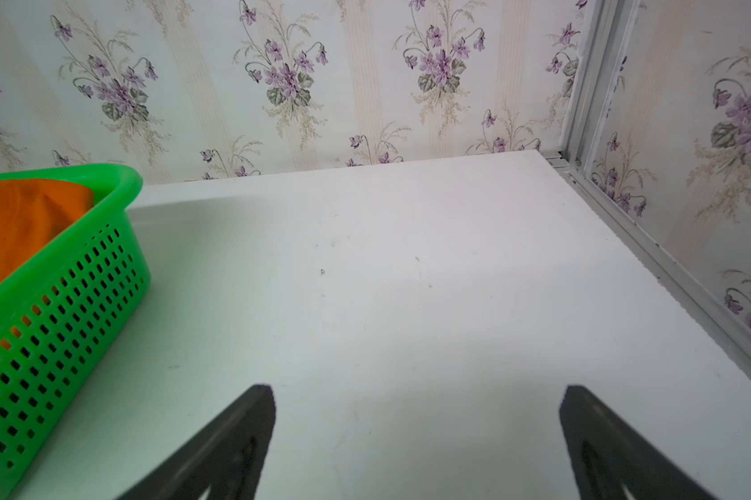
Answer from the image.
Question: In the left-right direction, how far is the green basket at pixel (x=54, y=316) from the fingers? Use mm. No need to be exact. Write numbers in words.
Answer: Two hundred twenty-six millimetres to the left

